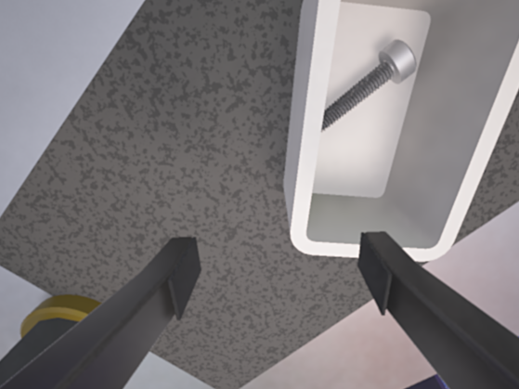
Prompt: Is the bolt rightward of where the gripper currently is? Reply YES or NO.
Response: YES.

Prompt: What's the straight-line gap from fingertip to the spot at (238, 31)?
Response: 146 mm.

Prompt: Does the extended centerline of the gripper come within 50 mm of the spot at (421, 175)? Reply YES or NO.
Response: NO.

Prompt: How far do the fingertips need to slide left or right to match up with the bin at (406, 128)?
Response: 90 mm to the right.

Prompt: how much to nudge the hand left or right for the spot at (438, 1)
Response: 88 mm to the right.

